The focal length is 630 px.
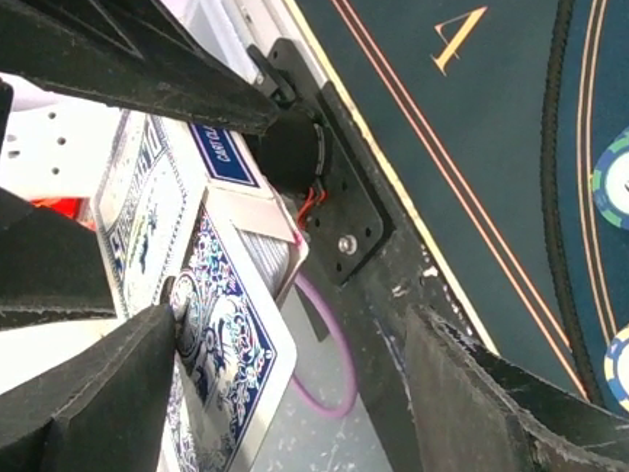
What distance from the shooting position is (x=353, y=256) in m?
0.44

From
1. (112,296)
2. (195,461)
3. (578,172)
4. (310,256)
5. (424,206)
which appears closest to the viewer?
(195,461)

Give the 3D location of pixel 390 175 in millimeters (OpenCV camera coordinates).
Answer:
(49, -40, 416)

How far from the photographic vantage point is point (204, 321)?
13.3 cm

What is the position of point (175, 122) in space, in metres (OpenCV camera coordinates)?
(-0.035, -0.028, 0.156)

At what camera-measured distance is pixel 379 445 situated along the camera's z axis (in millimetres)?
422

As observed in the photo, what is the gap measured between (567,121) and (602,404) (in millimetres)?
135

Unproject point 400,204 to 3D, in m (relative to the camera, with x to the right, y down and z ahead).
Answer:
(0.055, -0.021, 0.409)

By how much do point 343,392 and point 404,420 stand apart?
6.2cm

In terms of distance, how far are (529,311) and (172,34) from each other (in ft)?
0.79

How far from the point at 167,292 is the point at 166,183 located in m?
0.03

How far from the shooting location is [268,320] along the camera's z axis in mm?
112

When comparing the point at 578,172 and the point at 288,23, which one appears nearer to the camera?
the point at 578,172

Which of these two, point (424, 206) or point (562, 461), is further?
point (424, 206)

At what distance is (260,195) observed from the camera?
0.14 meters

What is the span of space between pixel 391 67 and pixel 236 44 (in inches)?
8.41

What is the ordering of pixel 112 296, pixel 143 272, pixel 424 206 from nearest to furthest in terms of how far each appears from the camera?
1. pixel 143 272
2. pixel 112 296
3. pixel 424 206

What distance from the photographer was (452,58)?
0.37 metres

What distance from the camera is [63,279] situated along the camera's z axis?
7.35 inches

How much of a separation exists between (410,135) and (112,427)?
33.3 centimetres

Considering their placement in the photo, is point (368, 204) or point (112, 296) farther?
point (368, 204)

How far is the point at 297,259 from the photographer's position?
0.12m

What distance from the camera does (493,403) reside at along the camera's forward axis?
88mm
